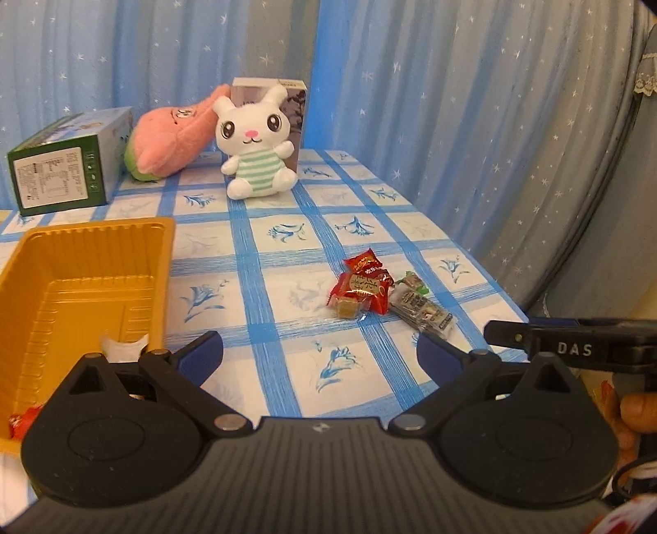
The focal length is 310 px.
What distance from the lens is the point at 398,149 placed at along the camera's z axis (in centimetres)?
79.2

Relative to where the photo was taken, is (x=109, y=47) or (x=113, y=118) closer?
(x=113, y=118)

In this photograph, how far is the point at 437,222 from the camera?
0.970 meters

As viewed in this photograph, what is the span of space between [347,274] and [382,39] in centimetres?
62.3

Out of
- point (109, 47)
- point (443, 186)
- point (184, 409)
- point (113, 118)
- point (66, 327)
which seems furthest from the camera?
point (443, 186)

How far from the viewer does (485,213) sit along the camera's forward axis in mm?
965

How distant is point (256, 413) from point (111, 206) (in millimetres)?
417

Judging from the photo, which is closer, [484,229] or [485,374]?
[485,374]

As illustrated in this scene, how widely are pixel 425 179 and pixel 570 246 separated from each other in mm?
750

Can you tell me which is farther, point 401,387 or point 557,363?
point 401,387

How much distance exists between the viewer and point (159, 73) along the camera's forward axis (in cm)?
59.3

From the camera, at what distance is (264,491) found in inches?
1.60

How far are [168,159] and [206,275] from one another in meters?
0.259

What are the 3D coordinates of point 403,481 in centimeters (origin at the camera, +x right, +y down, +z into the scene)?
(1.5, 3.9, 4.3)

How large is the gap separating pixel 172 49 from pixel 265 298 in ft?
2.238

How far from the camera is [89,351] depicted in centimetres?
23.1

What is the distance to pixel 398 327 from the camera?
12.98 inches

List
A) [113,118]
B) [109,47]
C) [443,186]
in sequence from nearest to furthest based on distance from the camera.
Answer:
1. [113,118]
2. [109,47]
3. [443,186]

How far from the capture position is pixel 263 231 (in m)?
0.431

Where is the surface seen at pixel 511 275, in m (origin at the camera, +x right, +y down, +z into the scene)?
(0.818, 0.068, 1.128)

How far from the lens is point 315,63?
0.647 m

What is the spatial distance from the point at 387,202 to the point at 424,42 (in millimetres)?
463

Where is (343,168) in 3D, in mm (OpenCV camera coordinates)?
(54, -209, 679)
